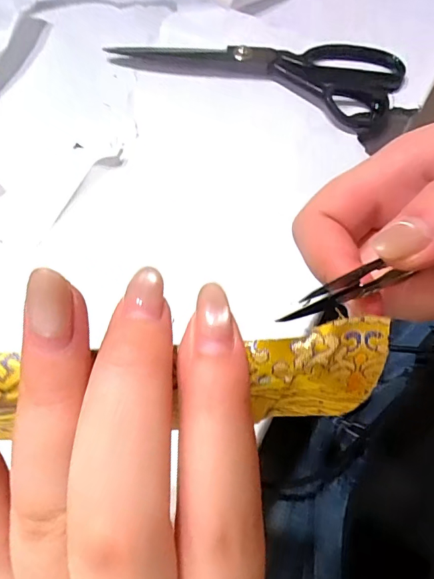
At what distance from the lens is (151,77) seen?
0.36 meters

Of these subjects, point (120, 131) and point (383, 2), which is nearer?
point (120, 131)

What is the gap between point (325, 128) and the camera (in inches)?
13.91

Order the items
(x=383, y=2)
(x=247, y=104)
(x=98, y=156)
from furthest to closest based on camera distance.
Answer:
(x=383, y=2) → (x=247, y=104) → (x=98, y=156)

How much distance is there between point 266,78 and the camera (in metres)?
0.36

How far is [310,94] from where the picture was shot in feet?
1.15

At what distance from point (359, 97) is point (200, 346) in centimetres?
33.0

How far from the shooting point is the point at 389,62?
362 millimetres

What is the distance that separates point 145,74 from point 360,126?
18.3 centimetres

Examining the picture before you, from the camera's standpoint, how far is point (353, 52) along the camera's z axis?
0.37 metres

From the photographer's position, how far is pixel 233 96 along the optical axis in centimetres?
37.0

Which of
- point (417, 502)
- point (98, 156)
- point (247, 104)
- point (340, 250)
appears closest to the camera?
point (340, 250)

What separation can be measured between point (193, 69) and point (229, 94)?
0.119 feet

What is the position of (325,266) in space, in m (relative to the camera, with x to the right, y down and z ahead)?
(0.040, -0.008, 0.158)

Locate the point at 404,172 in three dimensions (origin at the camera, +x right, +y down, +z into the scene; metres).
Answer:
(0.069, -0.043, 0.158)

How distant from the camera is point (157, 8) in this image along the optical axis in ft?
1.24

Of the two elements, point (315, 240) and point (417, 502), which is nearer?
point (315, 240)

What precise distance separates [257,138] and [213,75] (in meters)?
0.06

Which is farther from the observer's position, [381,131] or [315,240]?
[381,131]

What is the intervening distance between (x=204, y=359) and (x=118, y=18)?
0.39 m

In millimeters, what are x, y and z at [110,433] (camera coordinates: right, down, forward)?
(-21, 28, 84)

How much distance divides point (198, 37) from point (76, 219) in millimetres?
189

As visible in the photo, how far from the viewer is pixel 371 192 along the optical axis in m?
0.16
